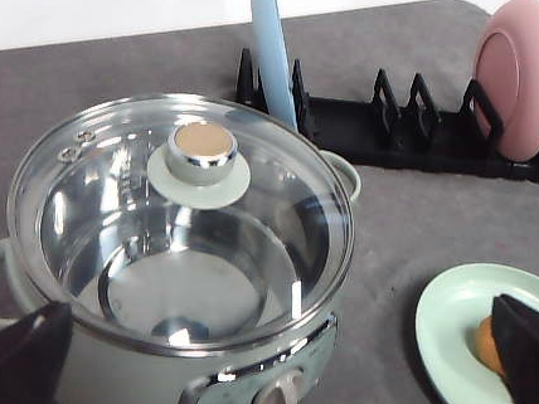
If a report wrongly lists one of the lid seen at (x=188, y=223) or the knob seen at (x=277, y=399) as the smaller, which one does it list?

the lid

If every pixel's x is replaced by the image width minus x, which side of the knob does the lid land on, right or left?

right

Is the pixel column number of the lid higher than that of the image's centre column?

no

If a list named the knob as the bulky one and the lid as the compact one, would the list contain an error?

yes

